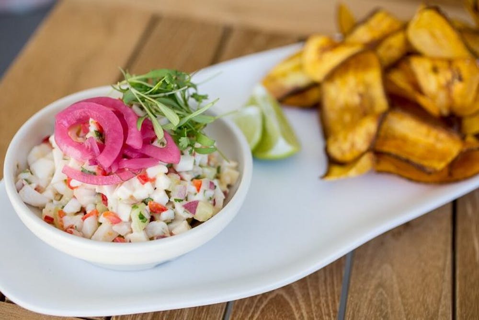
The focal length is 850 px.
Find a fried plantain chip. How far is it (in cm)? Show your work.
Location: (417, 141)
Edges: (379, 129), (457, 154)
Size in pixels = √((457 - 379)² + (154 - 129)²) = 82 px
True size ≈ 5.2 cm
Distance = focal length × true size / size in pixels = 850 × 5.2 / 82 = 53.9 cm
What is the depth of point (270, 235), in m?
0.511
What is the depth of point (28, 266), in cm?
46.8
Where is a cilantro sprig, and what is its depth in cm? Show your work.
Location: (171, 106)
Edges: (121, 70), (216, 148)
Size in pixels = √((216 - 121)² + (148 - 70)²) = 123 px
True size ≈ 7.0 cm
Distance = focal length × true size / size in pixels = 850 × 7.0 / 123 = 48.4 cm
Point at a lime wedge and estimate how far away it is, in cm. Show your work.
Location: (272, 128)
Edges: (259, 85), (282, 158)
Size in pixels = √((282 - 259)² + (158 - 85)²) = 77 px
True size ≈ 5.1 cm
Distance = focal length × true size / size in pixels = 850 × 5.1 / 77 = 56.3 cm
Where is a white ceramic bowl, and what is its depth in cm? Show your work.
Location: (114, 249)
Edges: (5, 182), (239, 209)
Size in pixels = √((239 - 5)² + (209 - 182)²) = 236 px
True size ≈ 12.8 cm
Distance = focal length × true size / size in pixels = 850 × 12.8 / 236 = 46.1 cm
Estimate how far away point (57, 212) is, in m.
0.461
